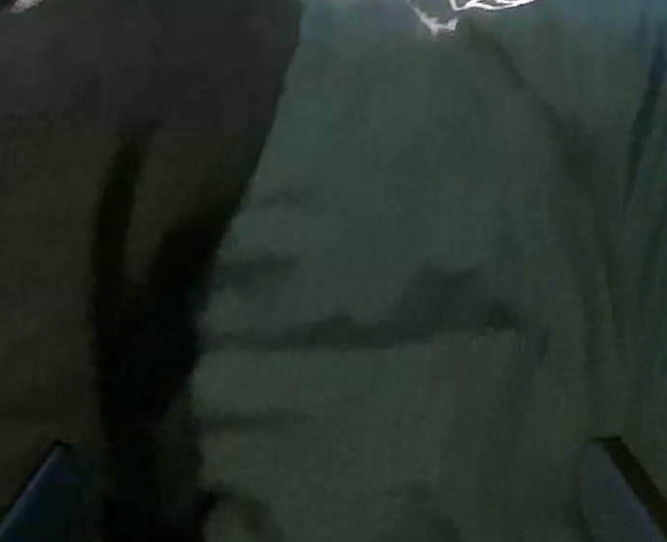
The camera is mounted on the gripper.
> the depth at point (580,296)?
139 mm or so.
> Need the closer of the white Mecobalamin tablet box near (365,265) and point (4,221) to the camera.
This photo doesn't show any white Mecobalamin tablet box.
